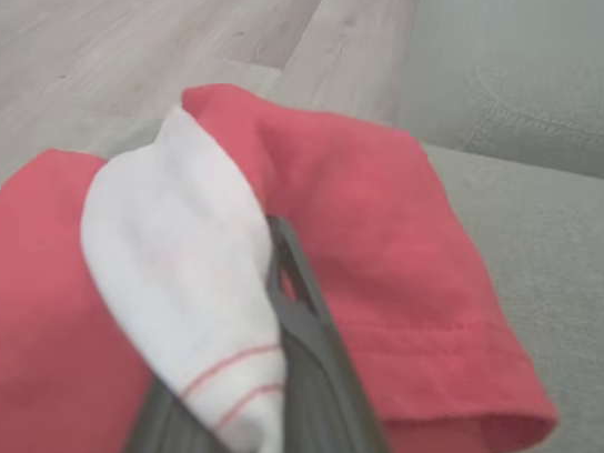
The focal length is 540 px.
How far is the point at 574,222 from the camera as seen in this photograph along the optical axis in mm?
316

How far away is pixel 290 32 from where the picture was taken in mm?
1356

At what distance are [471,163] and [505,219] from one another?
0.192 ft

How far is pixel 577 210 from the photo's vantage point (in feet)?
1.07

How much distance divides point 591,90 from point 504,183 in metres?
0.23

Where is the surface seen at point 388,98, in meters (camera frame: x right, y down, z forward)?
(0.182, -0.274, 1.163)

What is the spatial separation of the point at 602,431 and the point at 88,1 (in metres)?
1.51

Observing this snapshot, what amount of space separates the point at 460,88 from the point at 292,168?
0.48 m

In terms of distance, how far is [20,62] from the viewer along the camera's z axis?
1102mm

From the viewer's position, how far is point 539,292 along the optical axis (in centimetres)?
26.6

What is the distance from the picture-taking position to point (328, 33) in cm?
138.1

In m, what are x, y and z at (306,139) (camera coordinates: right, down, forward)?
(0.001, -0.019, 0.115)

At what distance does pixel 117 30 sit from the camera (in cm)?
126.1

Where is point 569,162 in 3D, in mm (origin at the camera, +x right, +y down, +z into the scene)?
(228, -55, 482)

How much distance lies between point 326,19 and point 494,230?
1277 mm

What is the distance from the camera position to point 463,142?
0.52 meters

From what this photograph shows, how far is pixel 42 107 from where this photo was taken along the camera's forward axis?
0.99 m
